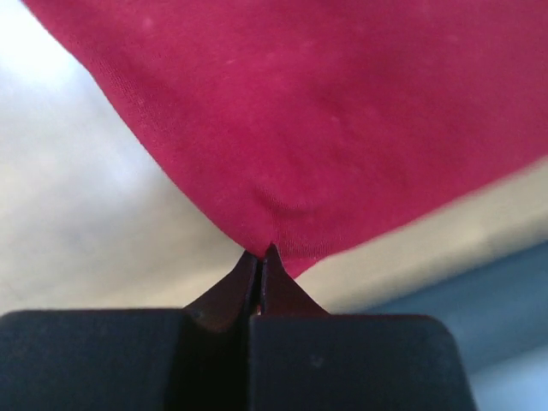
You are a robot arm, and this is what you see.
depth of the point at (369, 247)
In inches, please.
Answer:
7.2 inches.
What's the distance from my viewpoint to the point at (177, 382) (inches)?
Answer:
1.4 inches.
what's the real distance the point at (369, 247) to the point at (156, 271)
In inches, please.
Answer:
4.4 inches.
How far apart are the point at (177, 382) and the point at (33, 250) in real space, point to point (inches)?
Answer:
6.3 inches.
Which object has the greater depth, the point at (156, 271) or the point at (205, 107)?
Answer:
The point at (156, 271).
